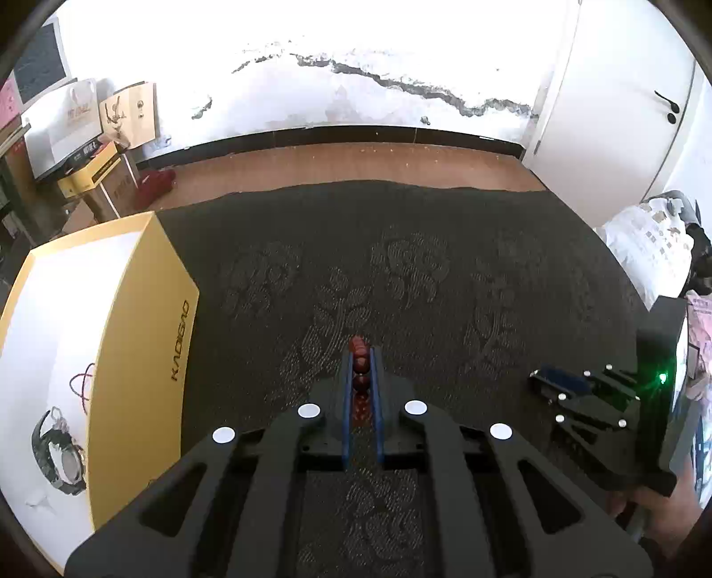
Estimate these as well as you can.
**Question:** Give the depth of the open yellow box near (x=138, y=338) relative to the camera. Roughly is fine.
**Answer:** ~0.14 meters

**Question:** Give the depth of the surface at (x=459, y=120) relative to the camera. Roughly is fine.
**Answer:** ~1.31 meters

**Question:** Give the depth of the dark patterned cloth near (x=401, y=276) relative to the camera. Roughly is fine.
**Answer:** ~0.28 meters

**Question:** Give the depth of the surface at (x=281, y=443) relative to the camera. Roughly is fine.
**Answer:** ~0.06 meters

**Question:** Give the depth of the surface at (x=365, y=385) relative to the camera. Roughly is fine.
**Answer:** ~0.11 meters

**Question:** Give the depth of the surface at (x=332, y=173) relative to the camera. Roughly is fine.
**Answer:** ~1.18 meters

